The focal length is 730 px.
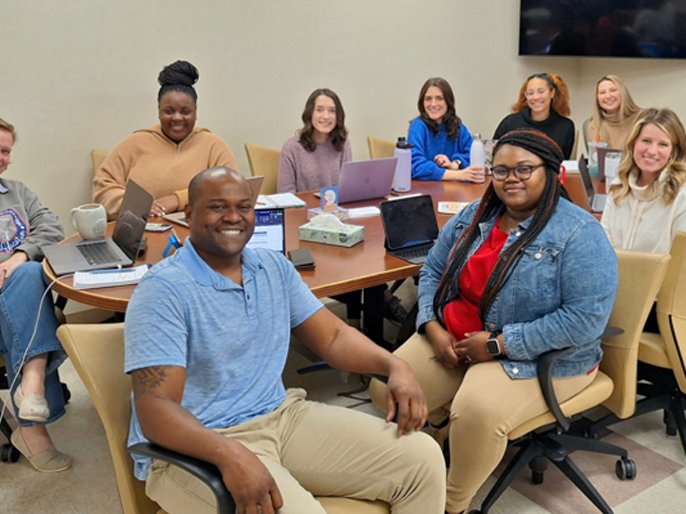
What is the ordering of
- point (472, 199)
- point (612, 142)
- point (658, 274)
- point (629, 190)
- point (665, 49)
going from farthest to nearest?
1. point (665, 49)
2. point (612, 142)
3. point (472, 199)
4. point (629, 190)
5. point (658, 274)

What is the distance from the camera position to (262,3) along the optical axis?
13.8 feet

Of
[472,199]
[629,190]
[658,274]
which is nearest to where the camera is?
[658,274]

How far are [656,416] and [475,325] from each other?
1168mm

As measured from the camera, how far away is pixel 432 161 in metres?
4.16

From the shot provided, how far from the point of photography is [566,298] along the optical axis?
79.7 inches

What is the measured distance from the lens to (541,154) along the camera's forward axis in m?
2.06

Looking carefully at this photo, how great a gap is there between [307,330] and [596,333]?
0.81 meters

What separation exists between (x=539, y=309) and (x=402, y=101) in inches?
126

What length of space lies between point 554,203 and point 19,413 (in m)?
1.82

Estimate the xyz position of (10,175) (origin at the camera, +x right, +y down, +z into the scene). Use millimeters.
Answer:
(-1616, -398, 3574)

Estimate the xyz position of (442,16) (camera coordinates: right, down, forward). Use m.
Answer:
(0.68, -1.66, 5.05)

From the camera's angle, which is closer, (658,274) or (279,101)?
(658,274)

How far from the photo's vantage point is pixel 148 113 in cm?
397

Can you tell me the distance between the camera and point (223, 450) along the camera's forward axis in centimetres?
146

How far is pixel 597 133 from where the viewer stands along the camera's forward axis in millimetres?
4186

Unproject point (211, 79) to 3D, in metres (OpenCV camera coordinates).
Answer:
(-0.74, -0.99, 4.12)

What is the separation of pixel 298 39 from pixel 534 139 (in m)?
2.66

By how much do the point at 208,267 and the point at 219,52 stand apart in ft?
8.85

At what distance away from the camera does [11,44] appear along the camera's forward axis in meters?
3.45

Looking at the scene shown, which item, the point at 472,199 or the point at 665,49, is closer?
the point at 472,199

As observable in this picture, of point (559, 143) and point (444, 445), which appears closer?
point (444, 445)

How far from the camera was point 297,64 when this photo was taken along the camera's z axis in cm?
444
